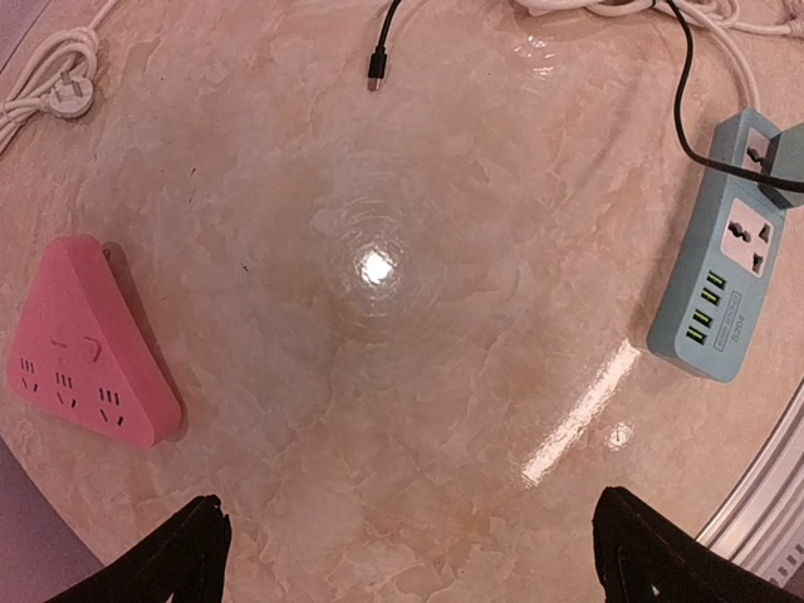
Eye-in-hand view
Input: Would the pink triangular power strip near (82, 364) remain out of reach after the fingertips travel 9.1 centimeters straight toward it? Write 1 for yes and 0 for no.
Output: 1
Input: For the teal power strip near (710, 308) to end up at the plug near (70, 97), does it shift right or left?
Output: Left
Input: Moving forward 40 centimeters, would the gripper's fingertips stop short of the plug near (70, 97)? Write 1 for yes and 0 for no.
Output: 0
Input: The pink triangular power strip near (82, 364) doesn't move. Which direction in the frame, up or down, does the plug near (70, 97) have to travel to reach it?
Output: Down
Input: relative to the plug near (70, 97), is the teal power strip near (710, 308) down or up in the photo
Output: Down
